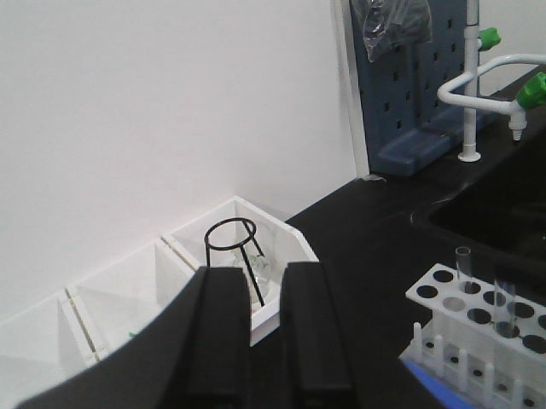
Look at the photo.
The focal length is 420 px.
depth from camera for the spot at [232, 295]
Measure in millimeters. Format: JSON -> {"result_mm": 102}
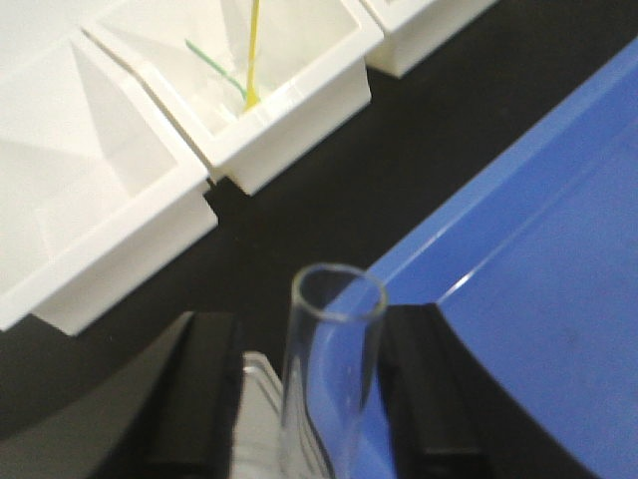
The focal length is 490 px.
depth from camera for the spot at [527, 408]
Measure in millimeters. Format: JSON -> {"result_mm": 211}
